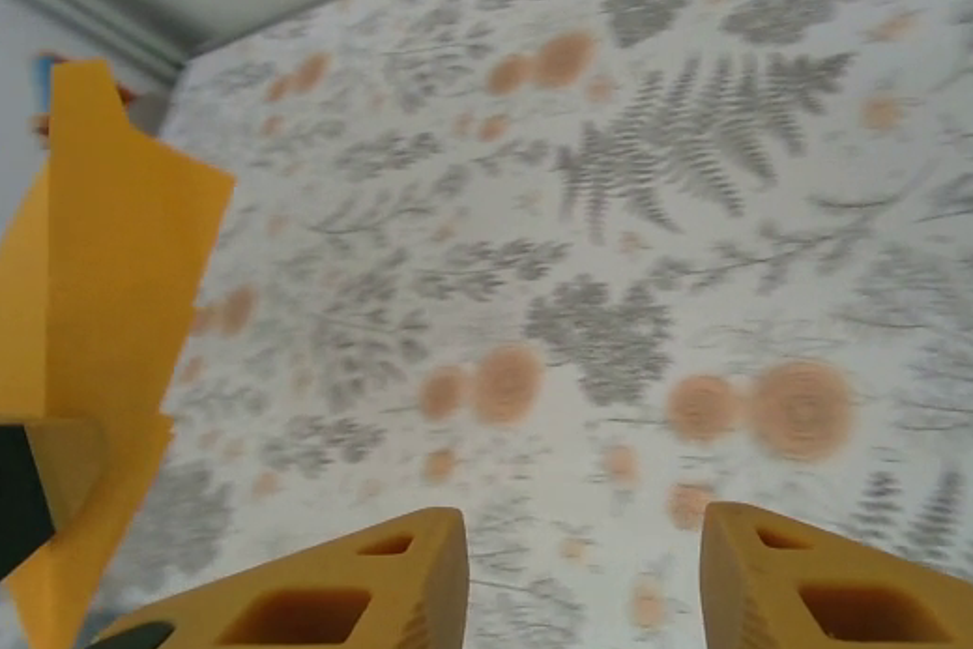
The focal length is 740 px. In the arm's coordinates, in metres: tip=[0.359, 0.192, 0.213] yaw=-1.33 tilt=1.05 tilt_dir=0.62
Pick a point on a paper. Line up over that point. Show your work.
Paper: at (111, 259)
Going straight down, the gripper lands at: (910, 610)
Error right in the picture ≈ -0.215 m
Error up in the picture ≈ 0.116 m
Picture right, in the arm's axes = (cos(yaw), sin(yaw)) = (cos(-1.33), sin(-1.33)) = (0.238, -0.971)
Picture up, in the arm's axes = (-sin(yaw), cos(yaw)) = (0.971, 0.238)
Move = error right × picture right + error up × picture up = -0.215 × (0.238, -0.971) + 0.116 × (0.971, 0.238) = (0.061, 0.236) m
New position = tip + move = (0.359, 0.192) + (0.061, 0.236) = (0.420, 0.428) m
Length of the move = √(0.061² + 0.236²) = 0.244 m
Lined up to begin with (within 0.02 m)? 0.244 ≥ 0.02, so no
